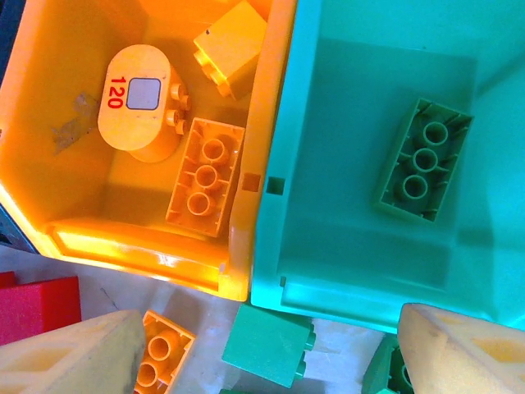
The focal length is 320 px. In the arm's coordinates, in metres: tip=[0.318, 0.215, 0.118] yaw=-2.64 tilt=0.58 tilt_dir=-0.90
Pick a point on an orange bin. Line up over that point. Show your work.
Orange bin: pixel (90, 204)
Going straight down, the gripper lands at: (284, 292)
Gap right in the picture ≈ -0.120 m
Gap up in the picture ≈ 0.049 m
Picture right, in the arm's axes = (cos(yaw), sin(yaw)) = (cos(-2.64), sin(-2.64)) = (-0.877, -0.481)
Picture up, in the arm's axes = (-sin(yaw), cos(yaw)) = (0.481, -0.877)
Move = gap right × picture right + gap up × picture up = -0.120 × (-0.877, -0.481) + 0.049 × (0.481, -0.877) = (0.129, 0.015) m
Goal = tip + move = (0.318, 0.215) + (0.129, 0.015) = (0.447, 0.230) m
Length of the move = √(0.129² + 0.015²) = 0.130 m
Lined up before the move (within 0.02 m)? 0.130 ≥ 0.02, so no
